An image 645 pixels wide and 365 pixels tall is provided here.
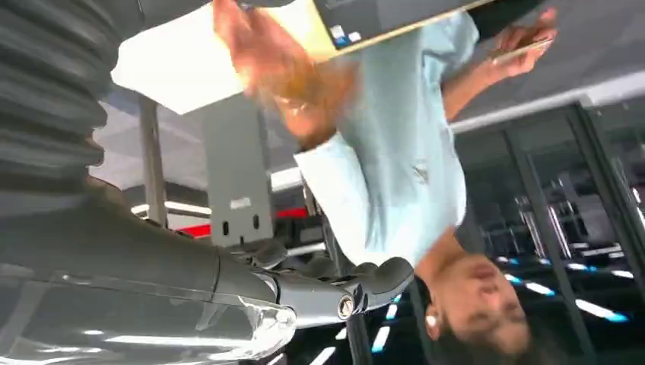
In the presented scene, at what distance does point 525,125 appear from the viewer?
3.600 m

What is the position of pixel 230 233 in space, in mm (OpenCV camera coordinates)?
(-298, 156, 1064)

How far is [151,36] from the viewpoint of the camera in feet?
1.492

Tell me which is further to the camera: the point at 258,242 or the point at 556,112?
the point at 556,112

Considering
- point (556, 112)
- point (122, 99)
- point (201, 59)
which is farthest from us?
point (556, 112)

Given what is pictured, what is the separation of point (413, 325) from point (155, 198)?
2.817 metres

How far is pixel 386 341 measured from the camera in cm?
333.2

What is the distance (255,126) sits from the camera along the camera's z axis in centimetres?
118.0

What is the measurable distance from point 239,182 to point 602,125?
12.720 feet

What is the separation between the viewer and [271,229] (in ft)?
3.467

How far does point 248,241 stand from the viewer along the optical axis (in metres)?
1.046

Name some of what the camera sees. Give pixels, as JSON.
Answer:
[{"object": "person", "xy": [395, 160]}]

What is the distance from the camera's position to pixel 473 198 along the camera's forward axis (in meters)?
3.641

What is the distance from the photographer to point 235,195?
110.7 centimetres

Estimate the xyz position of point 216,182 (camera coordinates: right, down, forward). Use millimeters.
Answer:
(-365, -9, 1125)

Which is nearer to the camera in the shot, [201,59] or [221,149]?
[201,59]

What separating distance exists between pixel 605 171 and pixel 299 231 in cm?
357.7

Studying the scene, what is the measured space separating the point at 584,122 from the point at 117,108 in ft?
13.834
